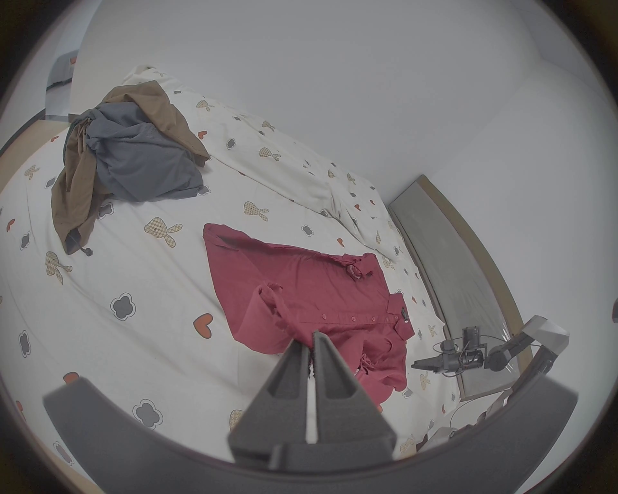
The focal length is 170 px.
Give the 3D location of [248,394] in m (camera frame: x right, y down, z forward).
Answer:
(-0.098, 0.238, 0.208)

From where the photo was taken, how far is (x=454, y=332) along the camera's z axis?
2.176ft

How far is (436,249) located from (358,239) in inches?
25.26

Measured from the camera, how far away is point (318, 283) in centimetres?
43.4

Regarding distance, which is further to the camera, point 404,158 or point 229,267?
point 404,158

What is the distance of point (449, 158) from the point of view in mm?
1031

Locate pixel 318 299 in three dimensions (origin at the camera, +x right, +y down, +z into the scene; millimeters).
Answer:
(25, 127, 405)

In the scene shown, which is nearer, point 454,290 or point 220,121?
point 220,121

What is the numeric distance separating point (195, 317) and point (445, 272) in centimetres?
115.8

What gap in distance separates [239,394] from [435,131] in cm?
162.2

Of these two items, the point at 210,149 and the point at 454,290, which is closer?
the point at 210,149

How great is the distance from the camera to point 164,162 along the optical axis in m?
0.260

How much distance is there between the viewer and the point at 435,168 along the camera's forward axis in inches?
44.10

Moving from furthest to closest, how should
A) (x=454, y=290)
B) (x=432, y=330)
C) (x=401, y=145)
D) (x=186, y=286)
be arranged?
(x=401, y=145) > (x=454, y=290) > (x=432, y=330) > (x=186, y=286)

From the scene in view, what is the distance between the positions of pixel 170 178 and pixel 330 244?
0.503 meters

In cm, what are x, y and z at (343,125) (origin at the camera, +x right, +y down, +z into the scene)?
(20.8, -73.5, 85.4)

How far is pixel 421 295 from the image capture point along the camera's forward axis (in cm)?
78.6

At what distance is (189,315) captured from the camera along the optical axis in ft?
0.766

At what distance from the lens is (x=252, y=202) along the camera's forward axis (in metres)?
0.485

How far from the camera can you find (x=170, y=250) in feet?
0.886

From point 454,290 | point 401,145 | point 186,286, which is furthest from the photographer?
point 401,145

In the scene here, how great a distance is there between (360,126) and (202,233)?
104.7 cm

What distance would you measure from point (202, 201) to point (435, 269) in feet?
3.931
